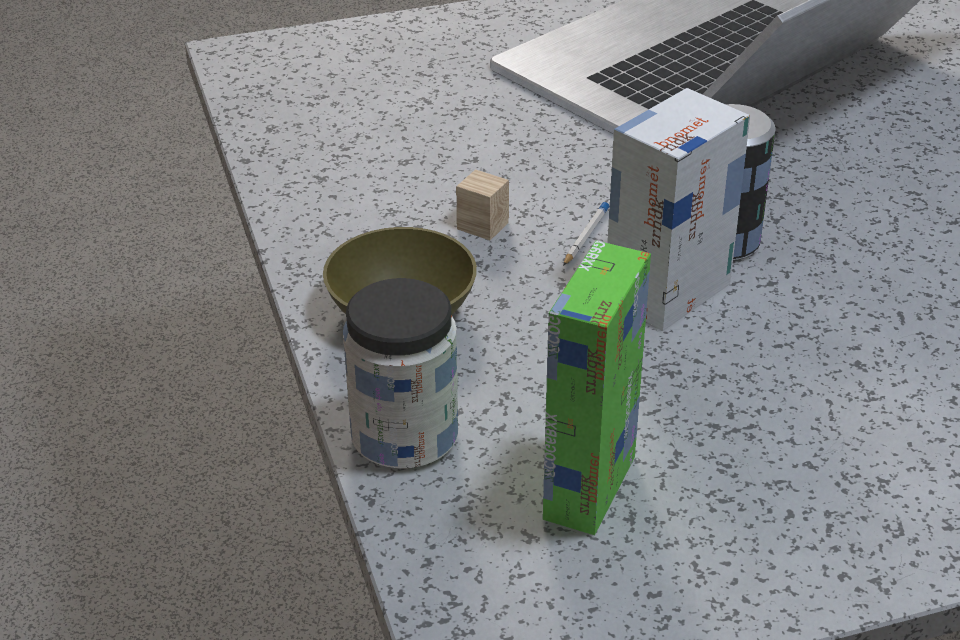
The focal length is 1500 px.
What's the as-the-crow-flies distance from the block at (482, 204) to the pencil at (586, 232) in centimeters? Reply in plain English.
10cm
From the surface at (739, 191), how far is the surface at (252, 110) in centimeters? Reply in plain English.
Straight line: 54cm.
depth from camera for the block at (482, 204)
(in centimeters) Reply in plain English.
131cm.
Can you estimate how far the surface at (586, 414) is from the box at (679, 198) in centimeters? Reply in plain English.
Looks like 24cm.
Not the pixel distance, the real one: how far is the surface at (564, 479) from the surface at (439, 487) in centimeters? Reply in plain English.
The distance is about 11cm.
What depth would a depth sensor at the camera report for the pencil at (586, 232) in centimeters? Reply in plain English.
Roughly 133cm from the viewpoint.
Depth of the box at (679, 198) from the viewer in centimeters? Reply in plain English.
About 115cm from the camera.
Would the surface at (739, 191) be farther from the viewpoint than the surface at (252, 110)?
no
